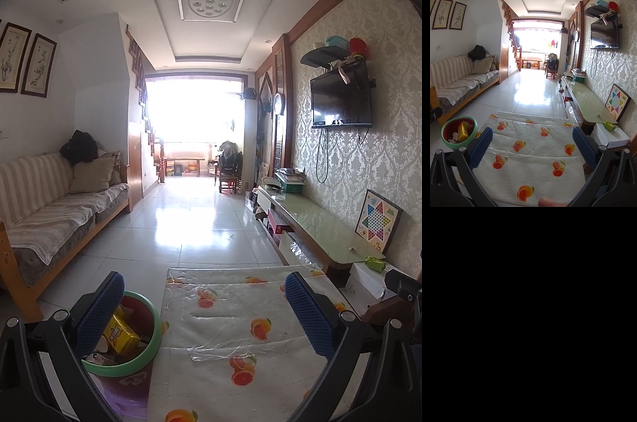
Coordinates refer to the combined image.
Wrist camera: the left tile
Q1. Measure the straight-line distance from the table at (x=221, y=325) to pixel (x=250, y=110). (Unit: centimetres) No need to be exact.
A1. 332

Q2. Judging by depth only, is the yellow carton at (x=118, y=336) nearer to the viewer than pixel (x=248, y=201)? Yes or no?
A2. yes

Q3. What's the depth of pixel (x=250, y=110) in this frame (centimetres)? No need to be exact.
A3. 302

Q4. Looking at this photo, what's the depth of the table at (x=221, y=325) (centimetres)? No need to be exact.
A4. 42

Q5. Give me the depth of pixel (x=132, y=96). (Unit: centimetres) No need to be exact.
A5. 212

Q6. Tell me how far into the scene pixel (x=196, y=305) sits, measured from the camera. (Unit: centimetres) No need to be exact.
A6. 48

